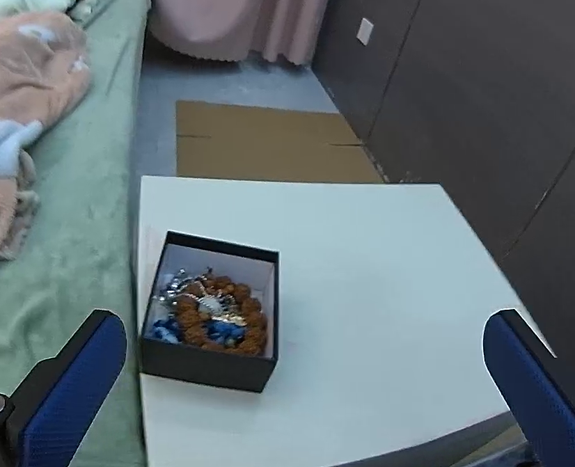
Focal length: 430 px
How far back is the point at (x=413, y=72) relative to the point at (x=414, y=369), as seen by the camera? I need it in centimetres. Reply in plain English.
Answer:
The front-to-back separation from the point at (x=414, y=369) back to the point at (x=413, y=72) is 82.2 cm.
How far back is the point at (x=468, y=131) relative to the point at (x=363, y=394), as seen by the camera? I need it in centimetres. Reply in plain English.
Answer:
The front-to-back separation from the point at (x=363, y=394) back to the point at (x=468, y=131) is 64.6 cm.
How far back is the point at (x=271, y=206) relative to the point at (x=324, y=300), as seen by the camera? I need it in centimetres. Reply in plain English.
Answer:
The front-to-back separation from the point at (x=324, y=300) back to the point at (x=271, y=206) is 8.5 cm.
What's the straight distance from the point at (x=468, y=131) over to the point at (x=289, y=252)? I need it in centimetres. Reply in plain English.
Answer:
Going straight from the point at (x=468, y=131) to the point at (x=289, y=252) covers 76.0 cm.
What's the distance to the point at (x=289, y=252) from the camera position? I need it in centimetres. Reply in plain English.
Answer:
From the viewpoint of this photo, the point at (x=289, y=252) is 46.5 cm away.
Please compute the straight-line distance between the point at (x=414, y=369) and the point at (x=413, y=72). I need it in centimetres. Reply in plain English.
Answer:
The distance from the point at (x=414, y=369) to the point at (x=413, y=72) is 106.6 cm.
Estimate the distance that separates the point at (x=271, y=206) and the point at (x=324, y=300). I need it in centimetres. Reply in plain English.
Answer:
As the crow flies, the point at (x=271, y=206) to the point at (x=324, y=300) is 14.3 cm.
